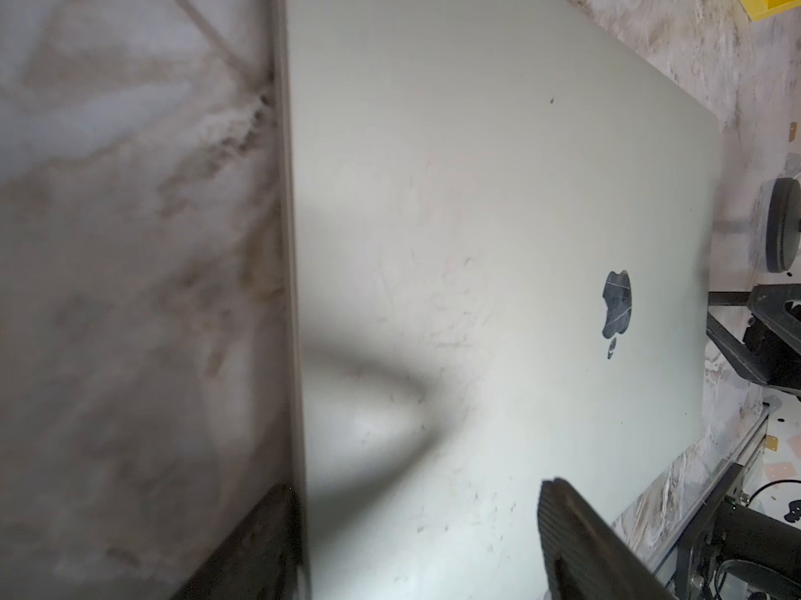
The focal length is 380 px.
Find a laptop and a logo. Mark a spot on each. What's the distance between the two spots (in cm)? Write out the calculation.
Laptop: at (503, 164), depth ≈ 11.8 cm
Logo: at (615, 292), depth ≈ 17.2 cm
Gap in the image plane ≈ 7.4 cm
Depth gap = 17.2 - 11.8 = 5.4 cm
Distance = √(gap in the image plane² + depth gap²) = √(7.4² + 5.4²) = 9.2 cm
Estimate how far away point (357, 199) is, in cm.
8.7
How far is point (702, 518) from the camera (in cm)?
34.0
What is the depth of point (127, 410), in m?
0.070
